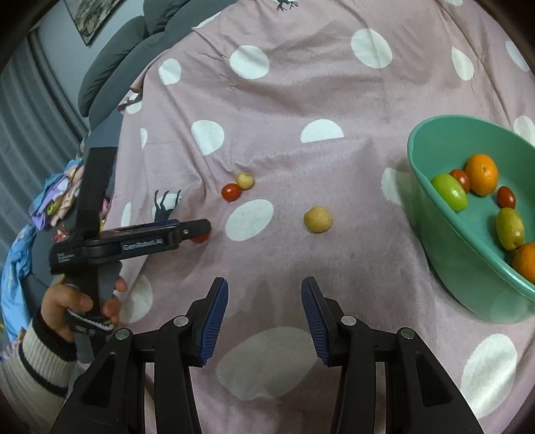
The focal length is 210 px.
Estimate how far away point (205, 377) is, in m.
0.113
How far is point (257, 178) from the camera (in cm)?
31.1
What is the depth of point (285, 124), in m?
0.314
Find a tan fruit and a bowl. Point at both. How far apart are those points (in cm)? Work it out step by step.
Tan fruit: at (317, 218), depth ≈ 18.7 cm
Bowl: at (434, 206), depth ≈ 8.4 cm
Difference across the image ≈ 4.4 cm
Depth difference = 18.7 − 8.4 = 10.3 cm
Straight-line distance = √(difference across the image² + depth difference²) = √(4.4² + 10.3²) = 11.2 cm
